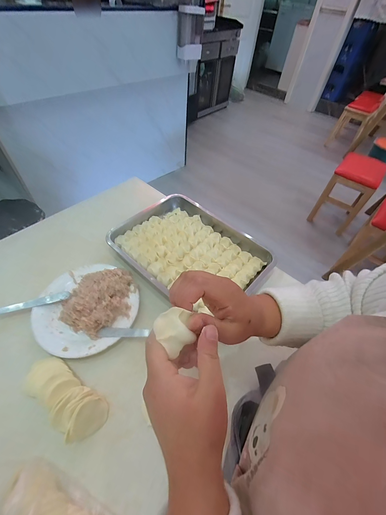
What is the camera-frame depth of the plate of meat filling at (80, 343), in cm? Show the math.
Edges: (31, 311), (138, 311)
True size across the line of sight: about 24.3 cm
Size in the image = 138 - 31 = 107 px
Focal length: about 230 px
Depth = focal length * true size / size in the image = 230 * 24.3 / 107 = 52.2 cm
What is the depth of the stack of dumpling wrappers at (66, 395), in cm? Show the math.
Edges: (38, 361), (95, 432)
True size across the line of sight: about 16.2 cm
Size in the image = sqrt((95 - 38)^2 + (432 - 361)^2) = 91 px
Depth = focal length * true size / size in the image = 230 * 16.2 / 91 = 40.9 cm
